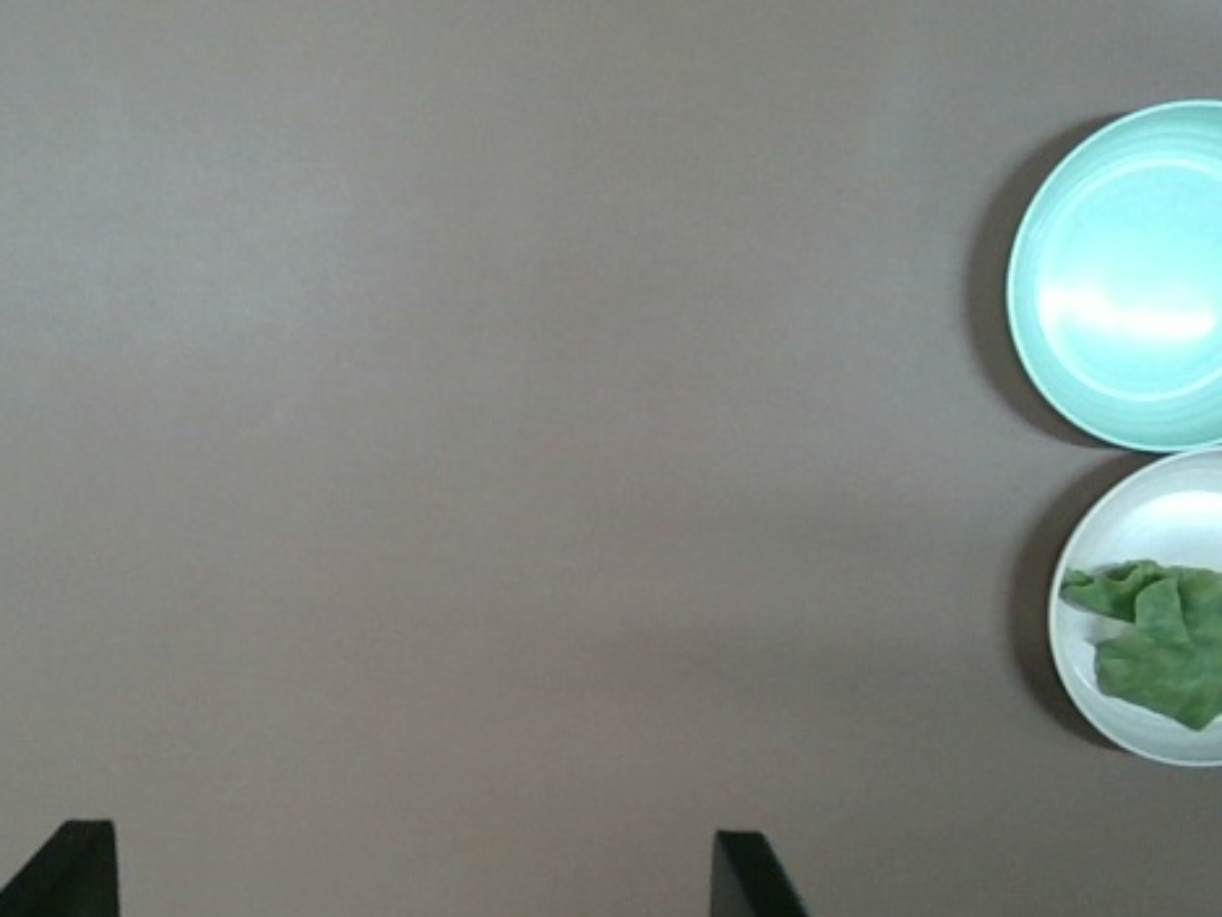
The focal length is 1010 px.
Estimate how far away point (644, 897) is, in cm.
66.0
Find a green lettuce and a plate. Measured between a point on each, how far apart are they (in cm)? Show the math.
Green lettuce: pixel (1197, 655), depth ≈ 61.1 cm
Plate: pixel (1158, 259), depth ≈ 59.3 cm
Offset across the image ≈ 24.0 cm
Depth offset = 61.1 - 59.3 = 1.8 cm
Total distance = √(offset across the image² + depth offset²) = √(24.0² + 1.8²) = 24.1 cm
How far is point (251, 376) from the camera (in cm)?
62.0
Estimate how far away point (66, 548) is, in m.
0.638
